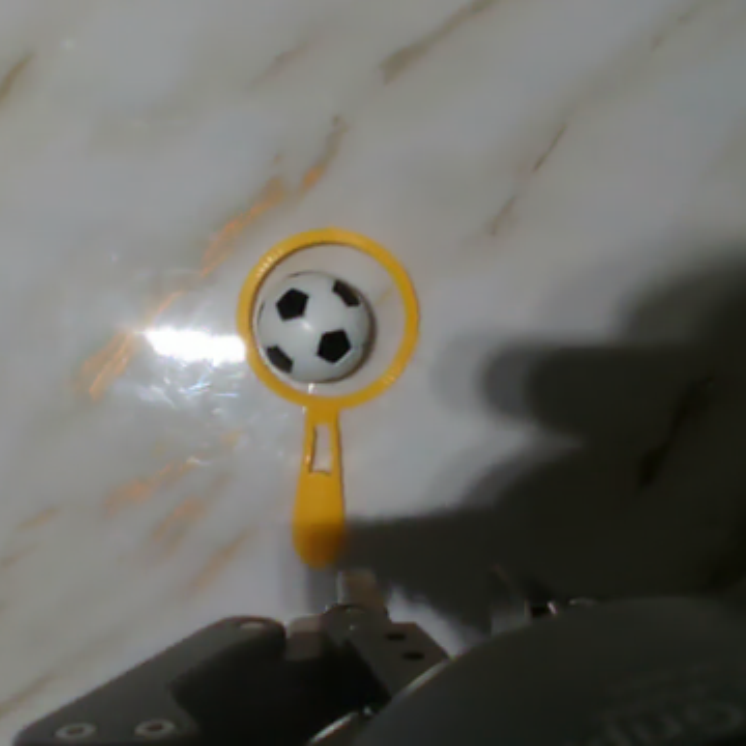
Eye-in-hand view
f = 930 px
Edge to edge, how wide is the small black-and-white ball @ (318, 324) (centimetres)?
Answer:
approximately 3.6 cm
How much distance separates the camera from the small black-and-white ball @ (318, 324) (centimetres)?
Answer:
approximately 27.8 cm
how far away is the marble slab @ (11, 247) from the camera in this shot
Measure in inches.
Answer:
approximately 12.6 in
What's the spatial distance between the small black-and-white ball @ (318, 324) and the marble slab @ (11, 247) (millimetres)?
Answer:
approximately 114 mm
